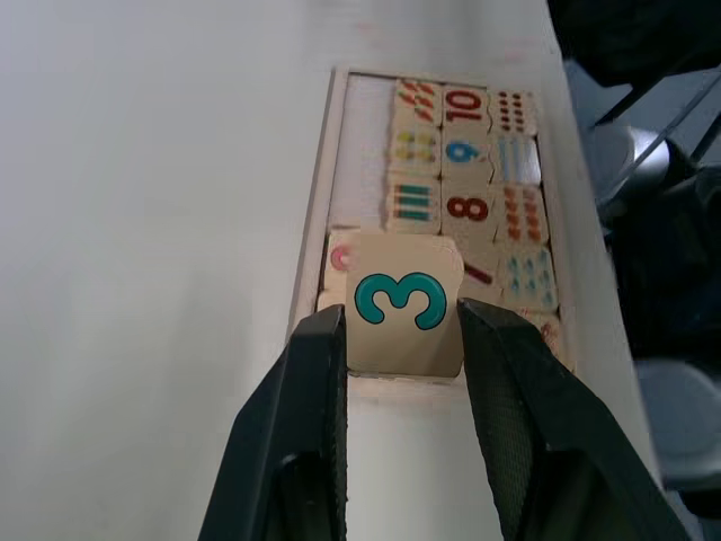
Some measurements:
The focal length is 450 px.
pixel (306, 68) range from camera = 27.3 centimetres
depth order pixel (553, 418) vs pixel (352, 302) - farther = pixel (352, 302)
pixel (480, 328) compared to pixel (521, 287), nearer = pixel (480, 328)
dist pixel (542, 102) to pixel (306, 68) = 14.8 centimetres
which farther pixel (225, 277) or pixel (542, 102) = pixel (542, 102)
